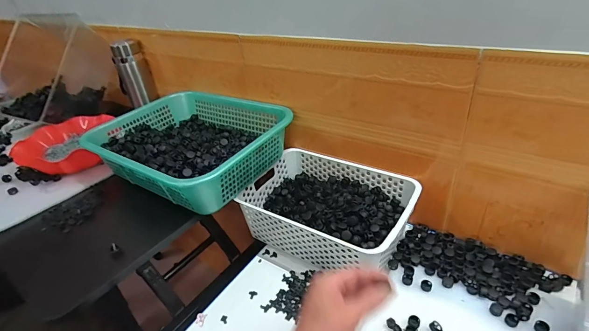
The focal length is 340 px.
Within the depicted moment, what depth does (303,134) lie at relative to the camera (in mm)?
784

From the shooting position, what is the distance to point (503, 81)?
462 millimetres

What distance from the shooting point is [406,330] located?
48.8cm

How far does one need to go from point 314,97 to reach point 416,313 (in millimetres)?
427

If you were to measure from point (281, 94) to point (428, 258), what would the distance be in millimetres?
430

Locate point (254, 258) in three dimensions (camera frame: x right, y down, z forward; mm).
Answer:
(-77, 180, 650)

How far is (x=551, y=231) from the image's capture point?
0.631 m

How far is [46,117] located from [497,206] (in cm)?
105.5

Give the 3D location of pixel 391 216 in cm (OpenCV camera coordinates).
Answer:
(18.1, 9.5, 62.3)

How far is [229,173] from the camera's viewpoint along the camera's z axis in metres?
0.573

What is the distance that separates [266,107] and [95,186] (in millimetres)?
407

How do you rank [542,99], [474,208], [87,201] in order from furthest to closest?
[87,201] → [474,208] → [542,99]

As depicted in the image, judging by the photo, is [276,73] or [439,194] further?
[276,73]

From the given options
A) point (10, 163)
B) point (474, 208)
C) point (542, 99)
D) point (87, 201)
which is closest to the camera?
point (542, 99)

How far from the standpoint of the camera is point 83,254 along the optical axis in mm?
550

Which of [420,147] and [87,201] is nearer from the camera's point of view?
[420,147]

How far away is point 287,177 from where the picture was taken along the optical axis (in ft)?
2.531

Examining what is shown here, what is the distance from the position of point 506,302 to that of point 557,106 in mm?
293

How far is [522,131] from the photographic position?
48.5cm

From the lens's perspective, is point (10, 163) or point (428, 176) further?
point (10, 163)

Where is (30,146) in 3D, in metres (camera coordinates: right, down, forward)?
(-0.652, -0.048, 0.829)

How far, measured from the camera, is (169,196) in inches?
24.54

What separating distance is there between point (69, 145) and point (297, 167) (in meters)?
0.576
